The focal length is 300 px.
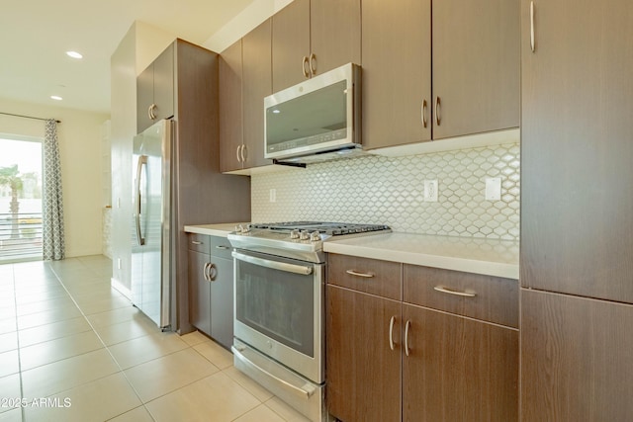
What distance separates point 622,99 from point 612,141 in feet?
0.31

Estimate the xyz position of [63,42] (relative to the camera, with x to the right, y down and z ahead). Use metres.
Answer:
(-2.95, -1.98, 3.54)

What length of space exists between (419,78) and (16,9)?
397 cm

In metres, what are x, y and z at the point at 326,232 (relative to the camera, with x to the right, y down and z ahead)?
(0.05, 0.11, 1.50)

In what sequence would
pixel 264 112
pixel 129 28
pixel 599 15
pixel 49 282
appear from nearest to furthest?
pixel 599 15, pixel 264 112, pixel 129 28, pixel 49 282

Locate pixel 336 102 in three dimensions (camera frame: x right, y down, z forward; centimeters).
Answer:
(11, -59, 163)

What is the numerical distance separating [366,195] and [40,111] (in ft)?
22.3

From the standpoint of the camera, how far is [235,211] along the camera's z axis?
2834 millimetres

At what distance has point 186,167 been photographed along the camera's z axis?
2465mm

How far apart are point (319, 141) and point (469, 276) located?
1059 mm

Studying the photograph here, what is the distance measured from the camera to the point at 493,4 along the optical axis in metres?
1.15

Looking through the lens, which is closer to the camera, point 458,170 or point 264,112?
point 458,170

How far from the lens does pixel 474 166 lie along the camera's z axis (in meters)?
1.51

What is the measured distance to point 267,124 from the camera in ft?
6.77

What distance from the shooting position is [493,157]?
1.45 meters

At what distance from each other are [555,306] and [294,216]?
1884 millimetres

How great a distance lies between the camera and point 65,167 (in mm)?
5879

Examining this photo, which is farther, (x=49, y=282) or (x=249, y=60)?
(x=49, y=282)

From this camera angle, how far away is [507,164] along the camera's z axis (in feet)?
4.60

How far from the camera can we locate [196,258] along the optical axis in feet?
7.99

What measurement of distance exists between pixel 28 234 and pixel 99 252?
1.16 m

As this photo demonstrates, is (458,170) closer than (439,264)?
No

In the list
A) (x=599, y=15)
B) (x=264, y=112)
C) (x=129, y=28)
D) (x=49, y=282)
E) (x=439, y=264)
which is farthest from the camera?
(x=49, y=282)
